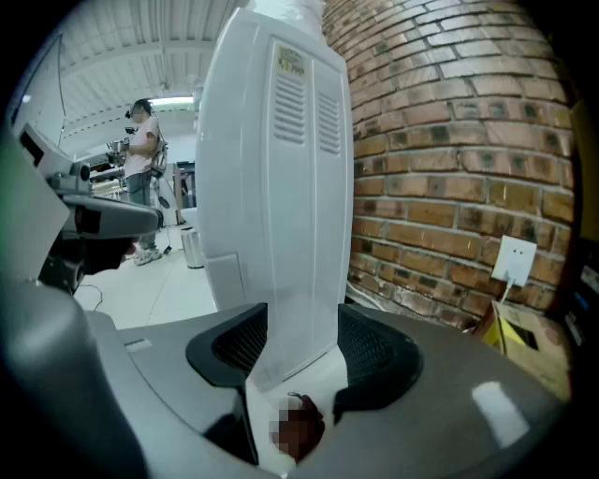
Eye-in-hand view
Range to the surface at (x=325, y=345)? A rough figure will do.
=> 35 centimetres
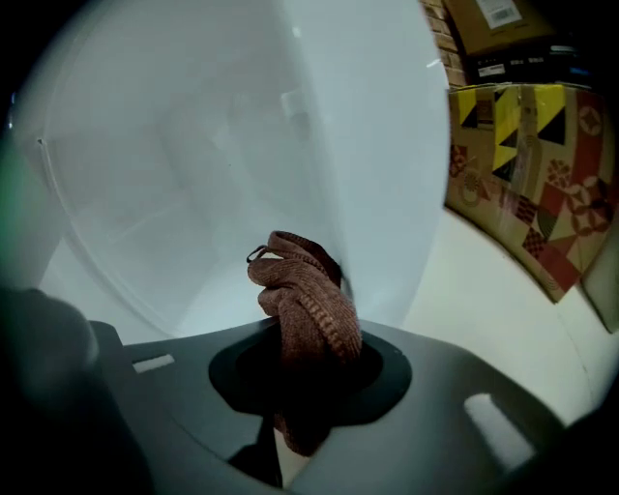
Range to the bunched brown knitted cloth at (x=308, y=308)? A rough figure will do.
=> 7 centimetres
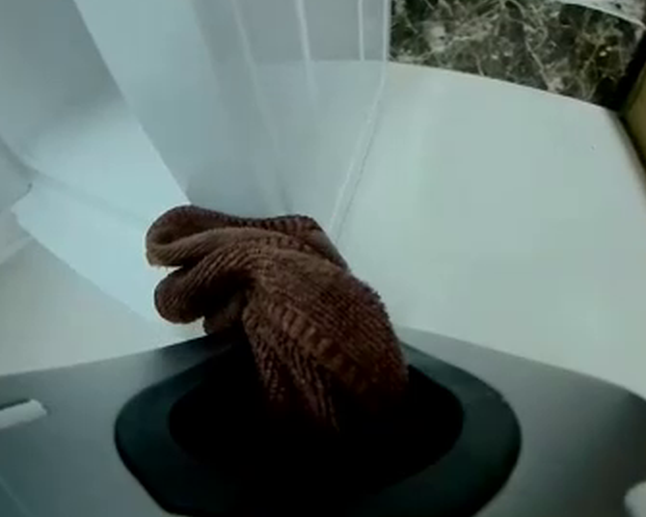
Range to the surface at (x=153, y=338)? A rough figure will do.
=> 18 centimetres
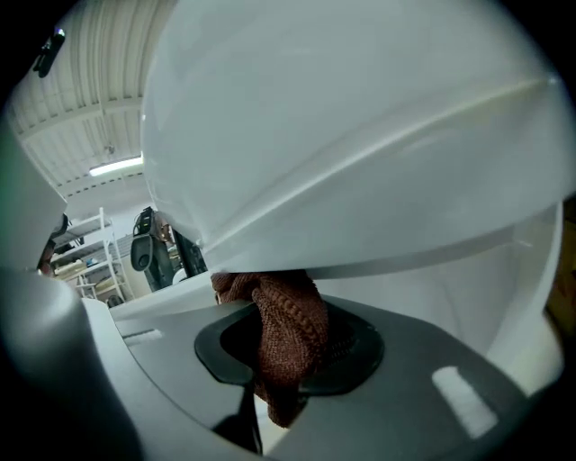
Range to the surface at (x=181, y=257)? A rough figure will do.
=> 58 centimetres
